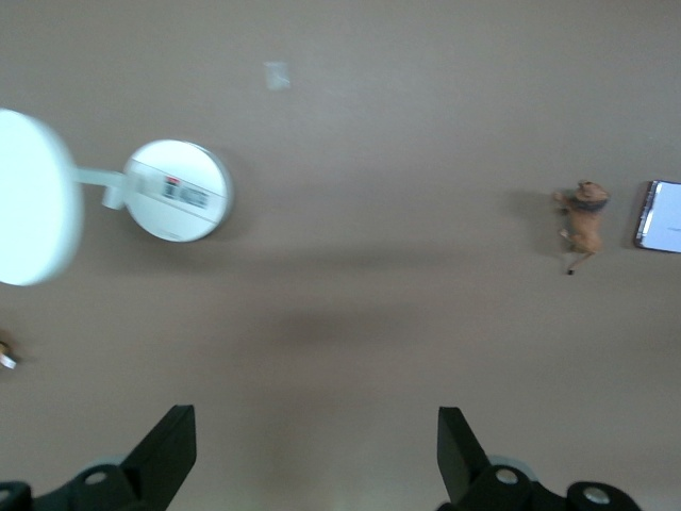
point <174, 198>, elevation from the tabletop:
27 mm
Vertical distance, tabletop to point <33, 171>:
249 mm
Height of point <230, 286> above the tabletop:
0 mm
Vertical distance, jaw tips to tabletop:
378 mm
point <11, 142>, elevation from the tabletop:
242 mm
